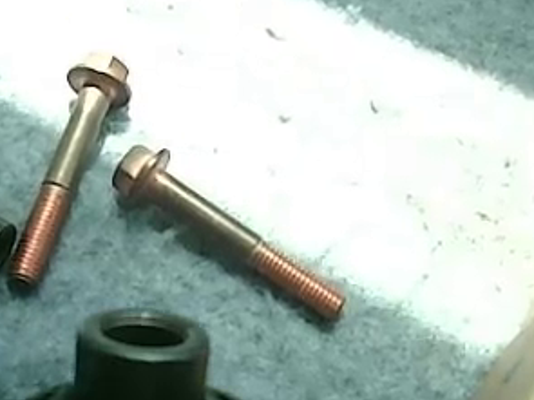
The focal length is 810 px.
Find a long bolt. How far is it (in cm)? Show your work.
Pixel: (142, 178)
Endpoints: (120, 161), (339, 289)
Apparent size = sqrt((339 - 120)**2 + (289 - 161)**2) = 254 px
Physical size ~ 7.3 cm
Distance from the camera = focal length * physical size / apparent size = 810 * 7.3 / 254 = 23.3 cm
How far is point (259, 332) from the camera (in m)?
0.228
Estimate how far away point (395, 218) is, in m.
0.247
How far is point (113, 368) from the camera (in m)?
0.116
